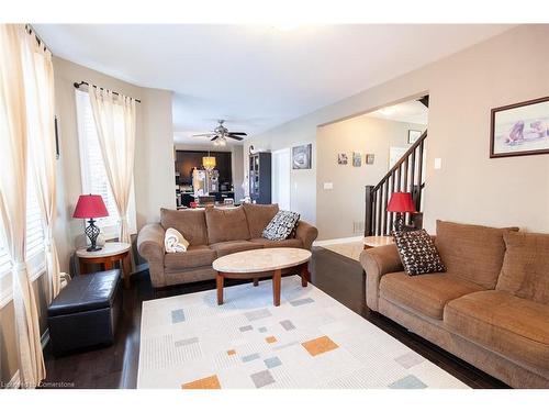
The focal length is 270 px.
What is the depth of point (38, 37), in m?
2.196
